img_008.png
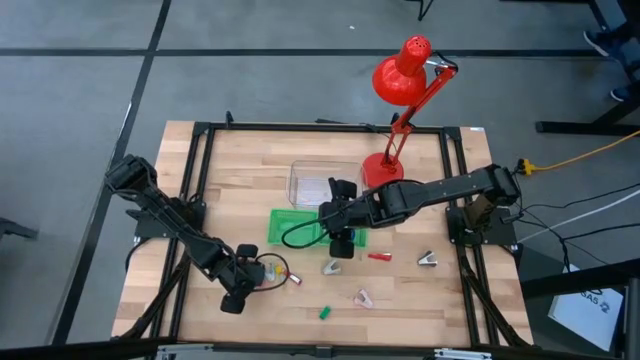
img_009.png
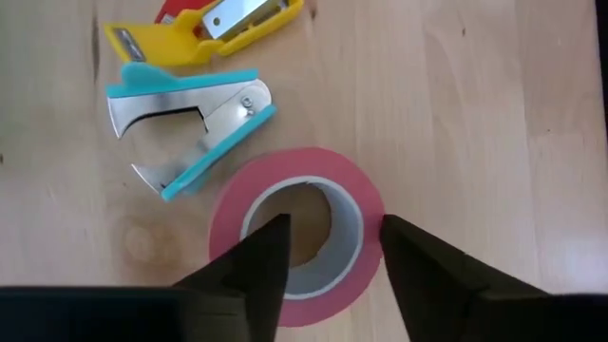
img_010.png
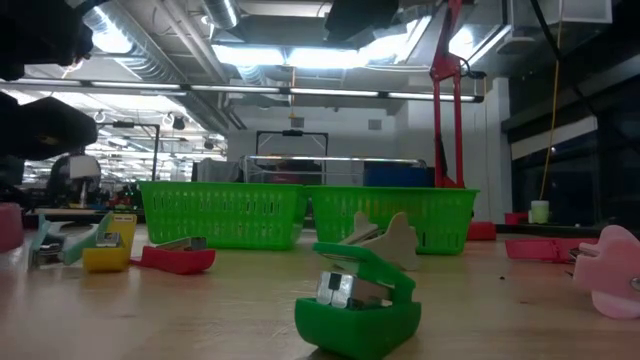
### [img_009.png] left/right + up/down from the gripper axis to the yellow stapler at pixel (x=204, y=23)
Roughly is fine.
left by 5 cm / up by 7 cm

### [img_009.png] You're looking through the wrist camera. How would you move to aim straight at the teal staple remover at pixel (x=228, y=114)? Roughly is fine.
left by 4 cm / up by 4 cm

